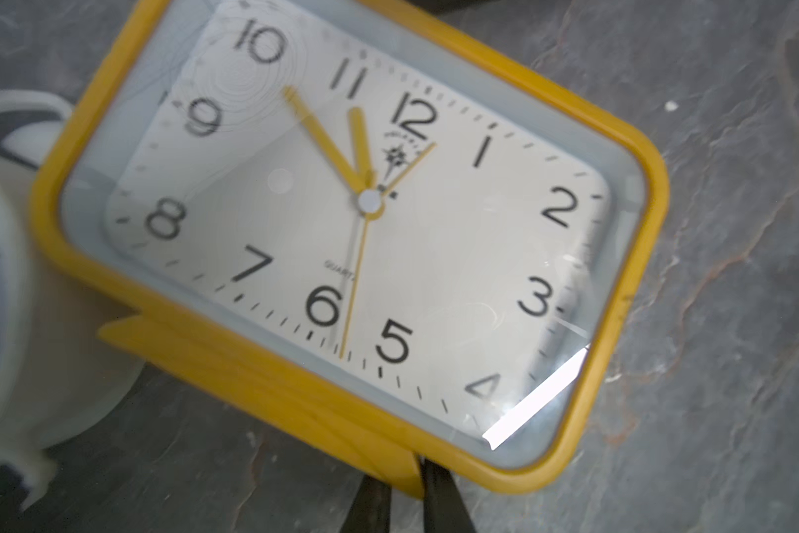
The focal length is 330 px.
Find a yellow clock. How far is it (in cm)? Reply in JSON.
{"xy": [367, 222], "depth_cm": 9.5}
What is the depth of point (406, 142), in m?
0.097
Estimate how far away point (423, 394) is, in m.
0.088
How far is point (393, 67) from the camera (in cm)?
9.8
